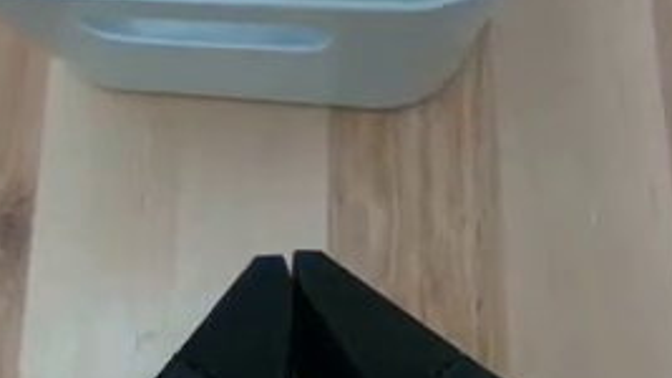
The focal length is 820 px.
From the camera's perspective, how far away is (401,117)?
0.773 feet

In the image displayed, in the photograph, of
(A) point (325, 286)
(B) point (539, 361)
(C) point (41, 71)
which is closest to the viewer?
(A) point (325, 286)

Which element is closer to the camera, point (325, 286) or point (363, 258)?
point (325, 286)

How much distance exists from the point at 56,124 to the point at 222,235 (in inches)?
2.47

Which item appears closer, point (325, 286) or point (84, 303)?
point (325, 286)

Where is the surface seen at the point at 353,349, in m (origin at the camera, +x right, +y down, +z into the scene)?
(0.001, 0.015, 0.077)

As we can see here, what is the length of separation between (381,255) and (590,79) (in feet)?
0.248

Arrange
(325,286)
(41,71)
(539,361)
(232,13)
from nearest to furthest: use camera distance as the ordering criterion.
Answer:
(325,286)
(232,13)
(539,361)
(41,71)

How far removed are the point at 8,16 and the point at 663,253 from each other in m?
0.173

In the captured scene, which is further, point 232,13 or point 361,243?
point 361,243

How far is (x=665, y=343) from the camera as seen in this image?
0.720 feet

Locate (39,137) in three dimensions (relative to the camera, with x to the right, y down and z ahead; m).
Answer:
(-0.091, -0.016, 0.238)

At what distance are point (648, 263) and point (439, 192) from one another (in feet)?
0.180

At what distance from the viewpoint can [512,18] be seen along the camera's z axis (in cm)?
24.1

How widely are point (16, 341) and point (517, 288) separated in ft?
0.455

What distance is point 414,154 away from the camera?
233 mm

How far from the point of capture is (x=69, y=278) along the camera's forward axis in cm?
22.8

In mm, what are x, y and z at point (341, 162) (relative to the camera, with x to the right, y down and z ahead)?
(1, -8, 233)

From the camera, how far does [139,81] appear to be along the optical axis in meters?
0.226

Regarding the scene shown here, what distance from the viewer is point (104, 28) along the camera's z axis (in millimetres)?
188

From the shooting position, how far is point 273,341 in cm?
7.8

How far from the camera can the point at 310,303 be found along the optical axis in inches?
3.50

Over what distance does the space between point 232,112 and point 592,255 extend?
0.343ft
